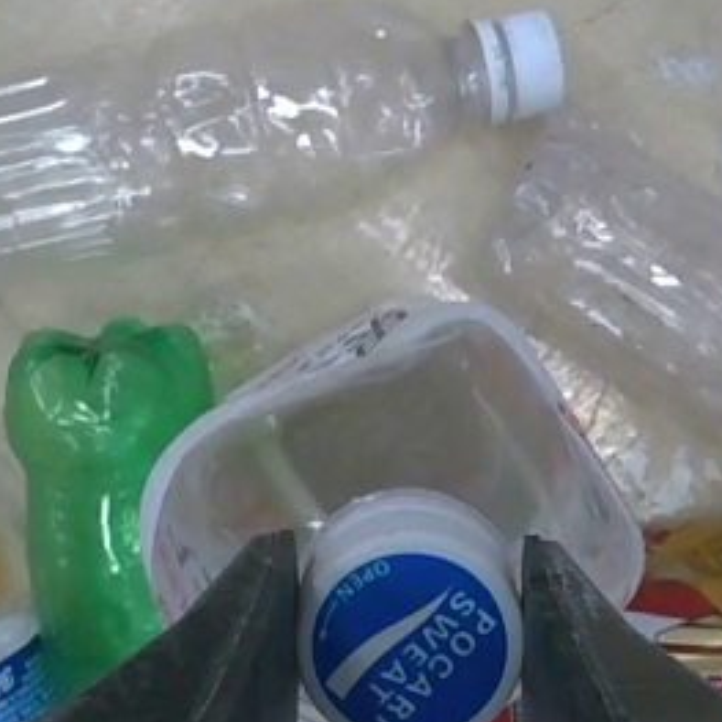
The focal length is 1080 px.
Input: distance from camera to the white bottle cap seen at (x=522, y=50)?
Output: The camera is 31.5 centimeters from the white bottle cap seen at (x=522, y=50).
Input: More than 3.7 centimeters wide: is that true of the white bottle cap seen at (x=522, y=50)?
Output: no
